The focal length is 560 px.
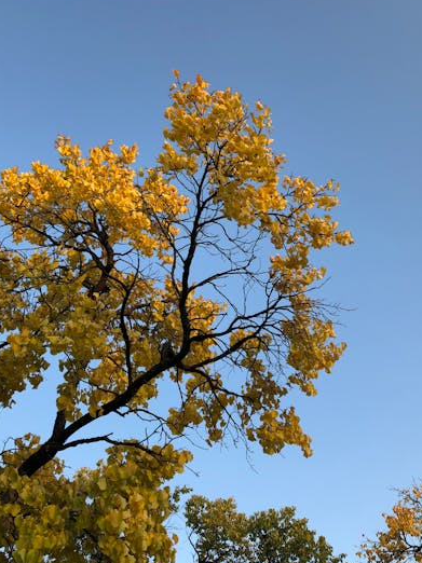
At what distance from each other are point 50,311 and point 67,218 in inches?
99.3

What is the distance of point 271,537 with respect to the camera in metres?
21.0

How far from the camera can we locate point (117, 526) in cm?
504

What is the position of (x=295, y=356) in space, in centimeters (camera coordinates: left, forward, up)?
(-129, 856, -115)

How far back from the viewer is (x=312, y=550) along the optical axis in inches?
819

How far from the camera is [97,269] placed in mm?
9575

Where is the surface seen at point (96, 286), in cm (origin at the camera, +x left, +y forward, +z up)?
(191, 927, -8)

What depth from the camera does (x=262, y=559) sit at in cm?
2121

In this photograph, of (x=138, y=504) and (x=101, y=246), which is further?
(x=101, y=246)

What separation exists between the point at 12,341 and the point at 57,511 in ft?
6.09

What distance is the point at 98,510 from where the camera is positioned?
212 inches

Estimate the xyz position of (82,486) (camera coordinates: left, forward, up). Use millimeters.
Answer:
(1285, 5517, -2057)

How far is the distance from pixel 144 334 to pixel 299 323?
2.52m

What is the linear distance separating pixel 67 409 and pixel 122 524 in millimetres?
2234

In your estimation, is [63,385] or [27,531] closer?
[27,531]

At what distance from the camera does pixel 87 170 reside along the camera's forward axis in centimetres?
924

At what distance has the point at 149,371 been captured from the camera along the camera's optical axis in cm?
748

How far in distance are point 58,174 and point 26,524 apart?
5.85 meters

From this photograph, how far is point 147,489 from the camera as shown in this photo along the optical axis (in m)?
5.84

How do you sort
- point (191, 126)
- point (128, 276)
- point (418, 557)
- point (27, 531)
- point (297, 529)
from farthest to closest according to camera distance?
point (297, 529) → point (418, 557) → point (128, 276) → point (191, 126) → point (27, 531)

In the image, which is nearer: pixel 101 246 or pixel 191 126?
pixel 191 126

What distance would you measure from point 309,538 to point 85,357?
17293 millimetres

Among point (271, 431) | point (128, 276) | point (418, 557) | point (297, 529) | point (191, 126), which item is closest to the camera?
point (191, 126)
